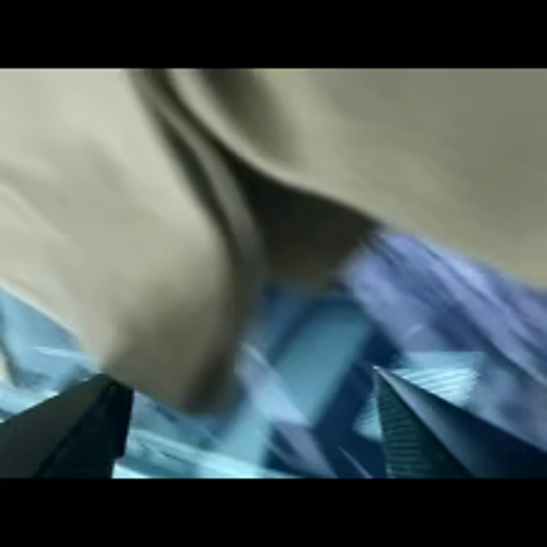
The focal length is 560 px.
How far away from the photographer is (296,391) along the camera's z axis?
0.221 m

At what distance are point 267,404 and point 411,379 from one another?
3.04 inches

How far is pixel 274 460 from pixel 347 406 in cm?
7.5

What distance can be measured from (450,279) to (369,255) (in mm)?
22

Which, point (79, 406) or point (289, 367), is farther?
point (289, 367)

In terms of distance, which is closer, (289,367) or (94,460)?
(94,460)

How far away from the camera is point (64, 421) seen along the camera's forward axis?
11.4cm

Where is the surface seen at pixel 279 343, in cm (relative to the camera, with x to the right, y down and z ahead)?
(1.5, 1.5, 20.7)

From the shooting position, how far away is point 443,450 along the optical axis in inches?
4.94

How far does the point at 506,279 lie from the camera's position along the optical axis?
5.38 inches

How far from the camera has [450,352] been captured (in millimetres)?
162

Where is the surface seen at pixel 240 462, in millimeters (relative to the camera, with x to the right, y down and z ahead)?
(1, 83, 292)

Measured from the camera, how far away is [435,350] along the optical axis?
165 mm

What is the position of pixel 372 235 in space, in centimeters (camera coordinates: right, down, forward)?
(3.6, -1.8, 15.2)

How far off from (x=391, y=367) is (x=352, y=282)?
0.111 ft

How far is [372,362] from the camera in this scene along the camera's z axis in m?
0.185

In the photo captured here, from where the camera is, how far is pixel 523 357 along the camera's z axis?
14.9 centimetres

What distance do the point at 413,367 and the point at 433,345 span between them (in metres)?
0.013

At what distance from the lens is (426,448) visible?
0.133m

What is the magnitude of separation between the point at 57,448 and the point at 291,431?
0.151 m
